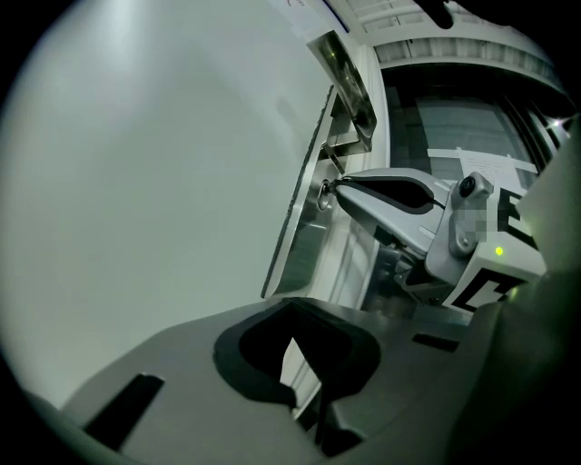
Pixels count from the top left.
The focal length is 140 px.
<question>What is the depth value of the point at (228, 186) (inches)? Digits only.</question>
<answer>3.6</answer>
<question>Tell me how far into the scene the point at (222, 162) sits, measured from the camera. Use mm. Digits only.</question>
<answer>86</answer>
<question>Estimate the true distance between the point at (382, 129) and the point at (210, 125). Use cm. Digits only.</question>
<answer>37.2</answer>
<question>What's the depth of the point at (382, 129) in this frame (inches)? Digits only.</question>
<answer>9.8</answer>
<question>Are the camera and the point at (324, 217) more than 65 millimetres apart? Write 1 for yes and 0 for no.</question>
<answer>1</answer>
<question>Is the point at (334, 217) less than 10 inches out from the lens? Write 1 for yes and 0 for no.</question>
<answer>1</answer>
